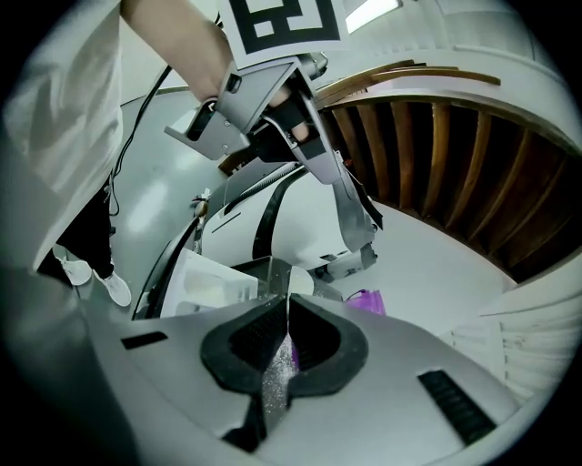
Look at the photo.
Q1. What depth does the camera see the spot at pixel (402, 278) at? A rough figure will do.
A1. About 112 centimetres.

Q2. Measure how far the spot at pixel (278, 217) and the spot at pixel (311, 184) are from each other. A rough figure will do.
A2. About 17 centimetres.

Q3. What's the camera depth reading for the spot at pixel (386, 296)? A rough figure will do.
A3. About 115 centimetres.

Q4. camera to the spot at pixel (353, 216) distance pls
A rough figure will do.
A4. About 44 centimetres.

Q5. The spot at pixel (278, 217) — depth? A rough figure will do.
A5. About 52 centimetres.

